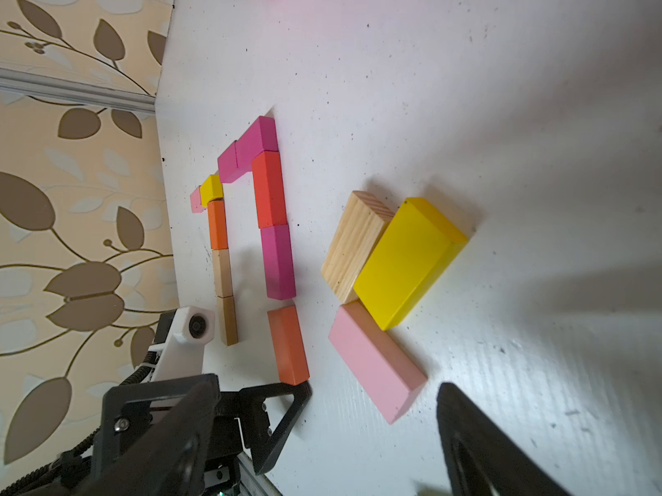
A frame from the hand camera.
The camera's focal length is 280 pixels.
Measured from the camera, the point at (85,345) is 64 cm away.
From the viewpoint of this photo, the orange block at (288,344) is 23 cm away.
Checking the point at (285,56) against the loose pink block at (375,362), the one with less depth is the loose pink block at (375,362).
The point at (490,235) is at a depth of 12 cm.
The real-world distance between the magenta block at (278,261) and the loose pink block at (375,362) is approximately 11 cm.
The depth of the magenta block at (278,261) is 23 cm.
The camera is separated from the point at (284,239) by 23 cm.
The range from the camera to the point at (109,370) is 66 cm.
